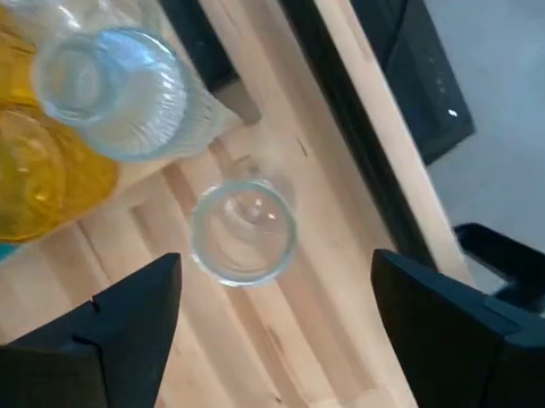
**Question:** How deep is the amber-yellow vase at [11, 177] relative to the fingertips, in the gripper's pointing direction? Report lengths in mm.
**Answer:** 63 millimeters ahead.

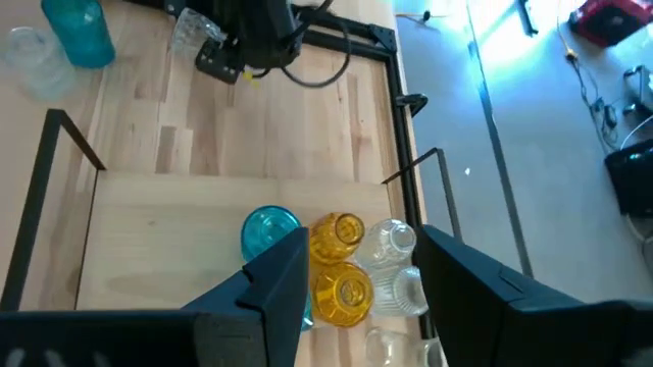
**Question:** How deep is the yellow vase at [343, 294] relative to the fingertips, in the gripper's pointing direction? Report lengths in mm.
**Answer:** 197 millimeters ahead.

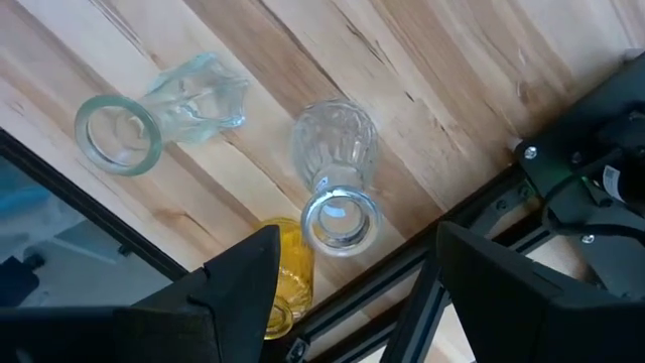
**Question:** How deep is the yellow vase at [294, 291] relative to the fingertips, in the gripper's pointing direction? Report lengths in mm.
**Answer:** 97 millimeters ahead.

